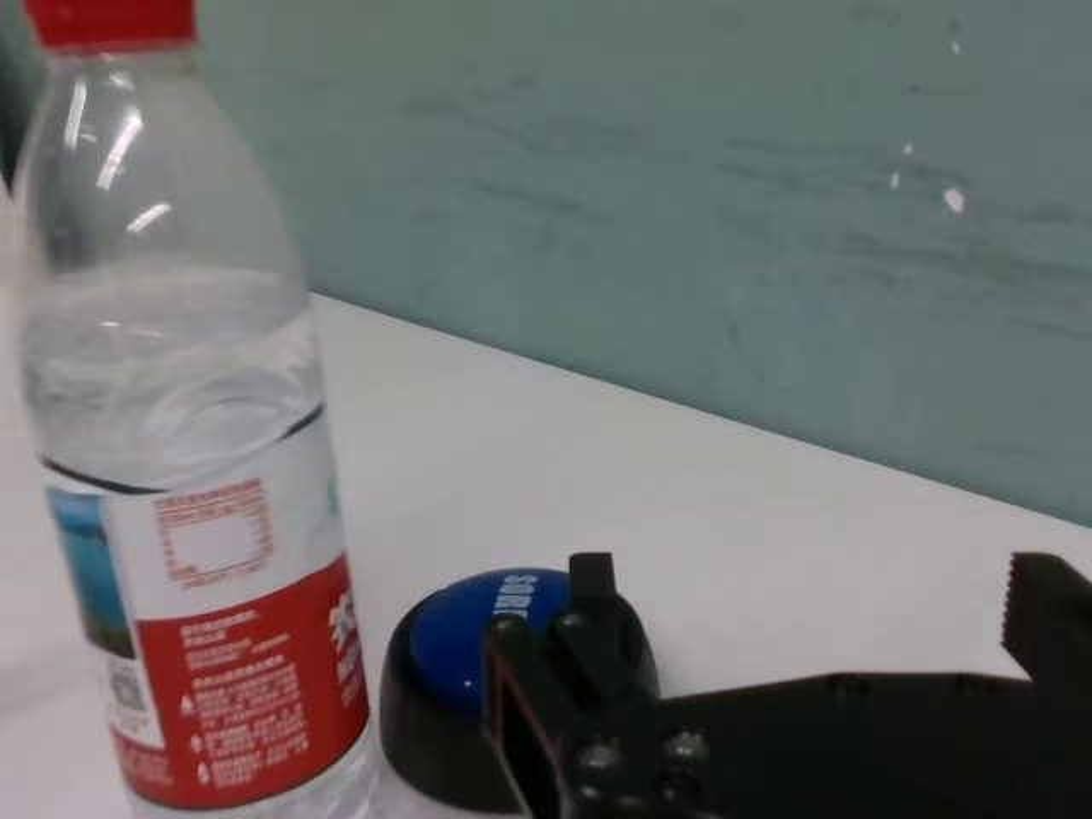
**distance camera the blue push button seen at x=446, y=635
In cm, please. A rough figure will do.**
31 cm

